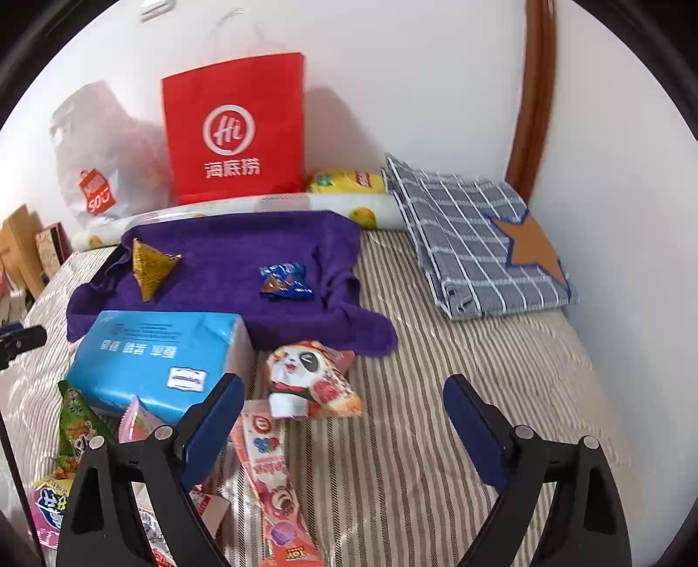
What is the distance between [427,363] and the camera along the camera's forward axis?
23.3 centimetres

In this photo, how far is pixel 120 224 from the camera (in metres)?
0.330

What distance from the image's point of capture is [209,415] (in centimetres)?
7.6

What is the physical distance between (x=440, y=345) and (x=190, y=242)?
361mm

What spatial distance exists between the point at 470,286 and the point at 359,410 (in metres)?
0.198

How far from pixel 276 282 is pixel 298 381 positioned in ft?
0.460

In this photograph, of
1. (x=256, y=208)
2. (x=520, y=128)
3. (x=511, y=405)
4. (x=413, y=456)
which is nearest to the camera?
(x=413, y=456)

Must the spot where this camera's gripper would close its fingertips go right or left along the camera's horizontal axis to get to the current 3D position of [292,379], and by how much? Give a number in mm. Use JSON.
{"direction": "left", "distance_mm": 33}

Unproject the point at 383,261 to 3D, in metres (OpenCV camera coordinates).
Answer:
(0.051, -0.054, 0.348)

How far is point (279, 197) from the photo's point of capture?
0.368 m

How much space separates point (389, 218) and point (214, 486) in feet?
1.277

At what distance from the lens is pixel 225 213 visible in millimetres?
349

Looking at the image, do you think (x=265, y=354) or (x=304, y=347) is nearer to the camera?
(x=304, y=347)

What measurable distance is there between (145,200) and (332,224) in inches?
13.63

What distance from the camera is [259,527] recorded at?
12.4 cm

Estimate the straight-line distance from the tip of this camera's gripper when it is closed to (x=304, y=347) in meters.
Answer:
0.054

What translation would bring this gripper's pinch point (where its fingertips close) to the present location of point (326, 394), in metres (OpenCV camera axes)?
(-0.012, 0.017, 0.022)

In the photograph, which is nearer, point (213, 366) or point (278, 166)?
point (213, 366)

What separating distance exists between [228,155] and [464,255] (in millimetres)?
373

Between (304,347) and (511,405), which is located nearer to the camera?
(304,347)

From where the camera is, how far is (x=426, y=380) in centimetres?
22.0

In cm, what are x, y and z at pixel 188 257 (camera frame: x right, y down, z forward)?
(-21.5, -6.3, 32.2)

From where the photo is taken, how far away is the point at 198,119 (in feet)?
0.964

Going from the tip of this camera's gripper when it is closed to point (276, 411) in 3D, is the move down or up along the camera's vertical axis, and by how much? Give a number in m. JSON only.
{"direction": "down", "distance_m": 0.028}

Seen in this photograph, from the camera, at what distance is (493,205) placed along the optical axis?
0.399 metres

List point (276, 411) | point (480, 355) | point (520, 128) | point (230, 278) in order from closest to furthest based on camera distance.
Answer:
point (276, 411) < point (480, 355) < point (230, 278) < point (520, 128)

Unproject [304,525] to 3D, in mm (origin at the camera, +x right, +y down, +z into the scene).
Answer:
(-25, 137, 122)
